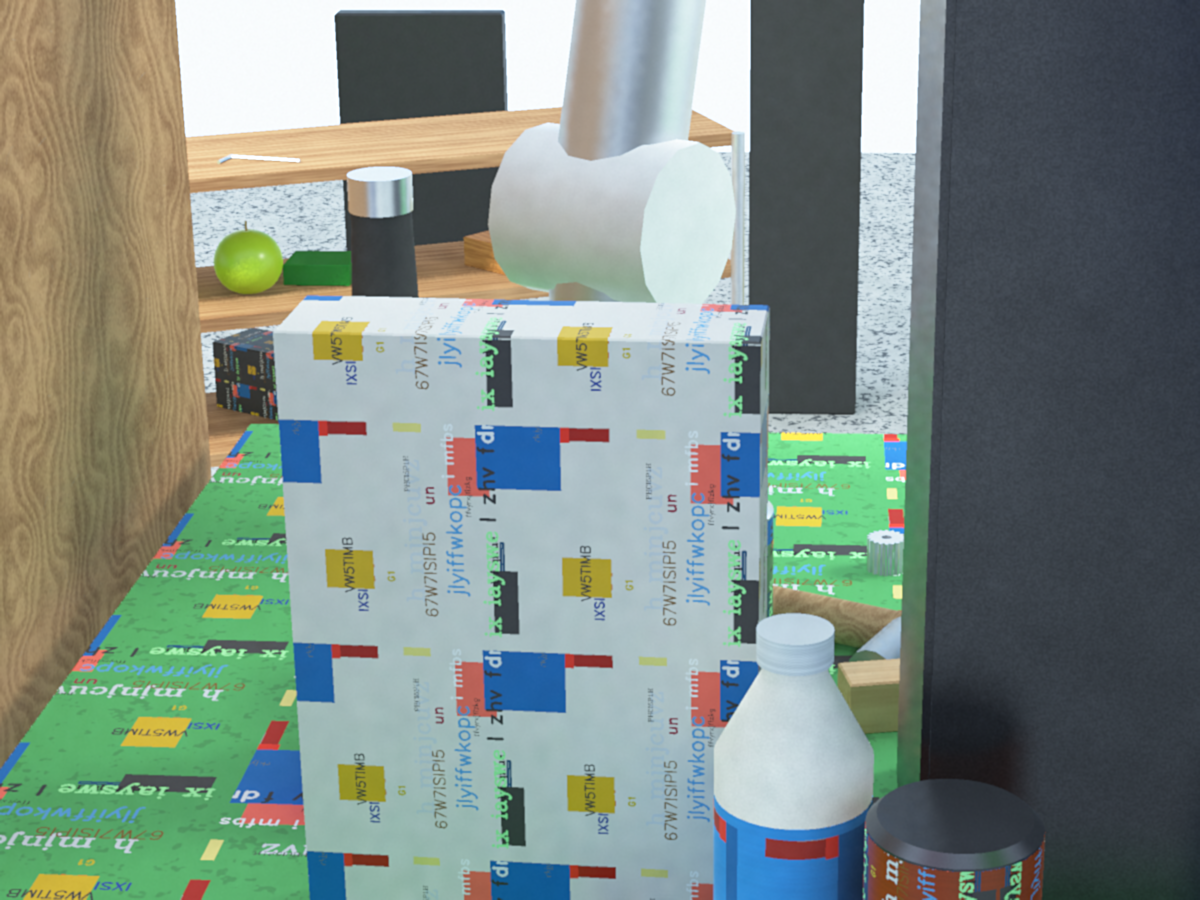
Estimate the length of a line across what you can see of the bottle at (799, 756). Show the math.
Physical span ≈ 6.2 cm
Edge pixels: (714, 756), (873, 756)
Span in pixels = 873 − 714 = 159 px
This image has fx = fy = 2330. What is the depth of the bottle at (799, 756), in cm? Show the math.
Distance from the camera = focal length × physical span ÷ span in pixels = 2330 × 6.2 ÷ 159 = 90.9 cm
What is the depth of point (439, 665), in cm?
96.3
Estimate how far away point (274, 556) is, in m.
1.439
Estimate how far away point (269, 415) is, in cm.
241.5
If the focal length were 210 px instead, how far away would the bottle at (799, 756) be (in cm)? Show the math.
Distance from the camera = focal length × physical span ÷ span in pixels = 210 × 6.2 ÷ 159 = 8.2 cm
